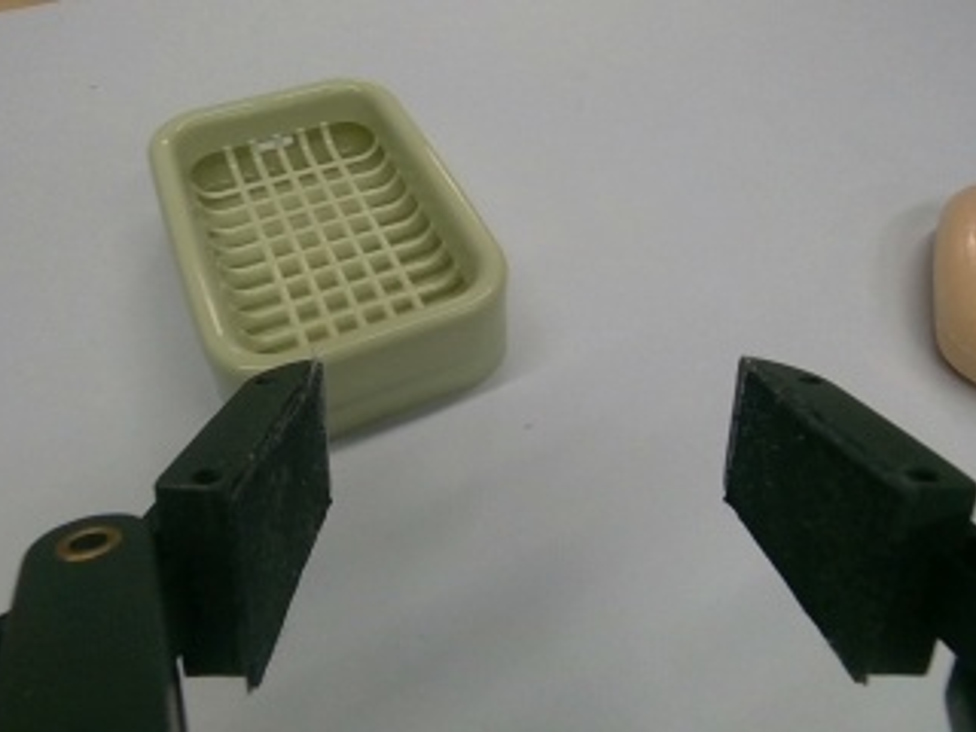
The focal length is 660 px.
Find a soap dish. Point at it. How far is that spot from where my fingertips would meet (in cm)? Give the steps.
Where the fingertips would meet: pixel (517, 410), depth ≈ 11.4 cm
Soap dish: pixel (340, 260), depth ≈ 21.0 cm
Forward = object depth - fingertip depth = 21.0 - 11.4 = 9.6 cm
Right of the fingertips ≈ -4.8 cm
Down from the fingertips ≈ -4.1 cm
Distance = sqrt(forward^2 + right^2 + down^2) = sqrt(9.6^2 + (-4.8)^2 + (-4.1)^2) = 11.5 cm
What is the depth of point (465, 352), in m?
0.182
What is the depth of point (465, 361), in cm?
18.5
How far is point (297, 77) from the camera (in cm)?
29.7
